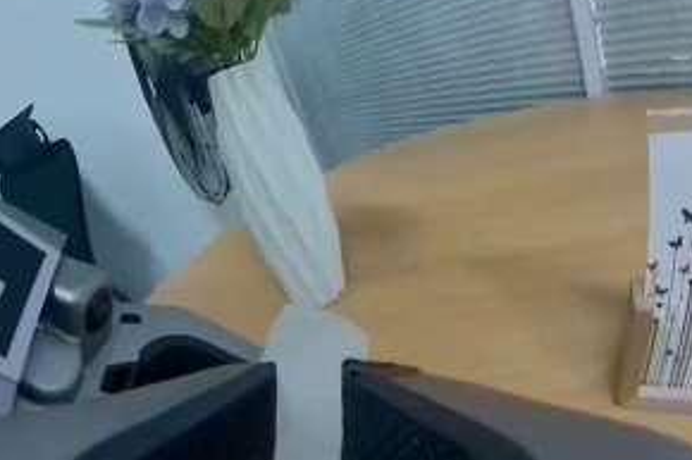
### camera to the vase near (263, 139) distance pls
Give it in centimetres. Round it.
26 centimeters

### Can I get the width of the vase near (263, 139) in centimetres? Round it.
7 centimeters

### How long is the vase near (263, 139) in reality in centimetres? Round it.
21 centimeters

